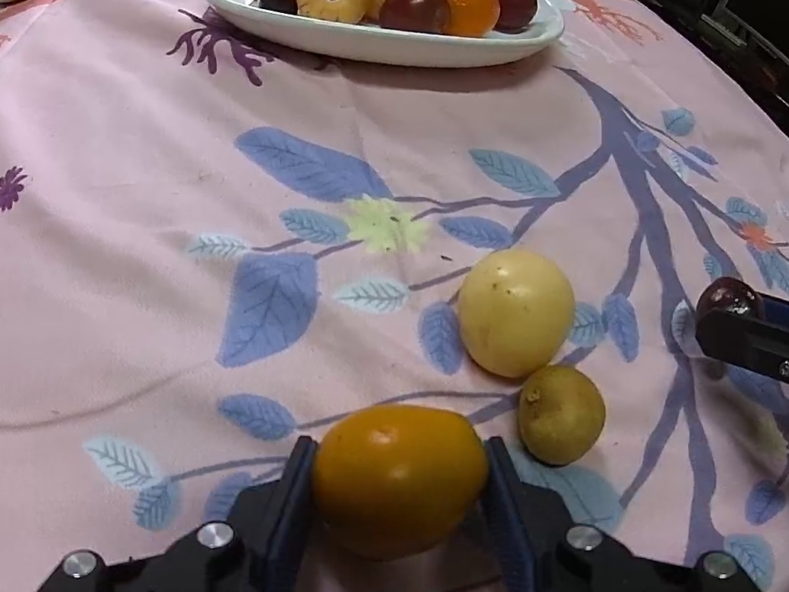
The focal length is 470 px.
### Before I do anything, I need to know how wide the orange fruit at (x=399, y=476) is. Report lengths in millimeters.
approximately 40 millimeters

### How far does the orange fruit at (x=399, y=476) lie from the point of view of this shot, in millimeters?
approximately 95 millimeters

